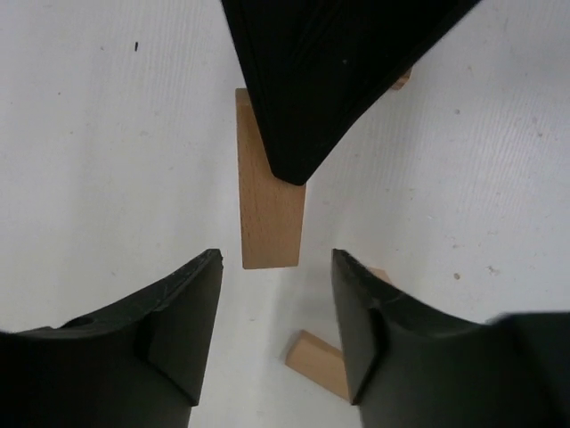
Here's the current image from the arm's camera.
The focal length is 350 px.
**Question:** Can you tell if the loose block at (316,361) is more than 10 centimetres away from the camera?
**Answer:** Yes

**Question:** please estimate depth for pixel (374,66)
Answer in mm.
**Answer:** 89 millimetres

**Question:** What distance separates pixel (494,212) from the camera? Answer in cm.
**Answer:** 27.1 centimetres

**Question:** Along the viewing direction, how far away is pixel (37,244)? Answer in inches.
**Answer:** 12.5 inches

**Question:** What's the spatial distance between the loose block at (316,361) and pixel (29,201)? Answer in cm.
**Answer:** 29.2 centimetres

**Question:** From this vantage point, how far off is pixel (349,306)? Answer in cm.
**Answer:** 11.1 centimetres

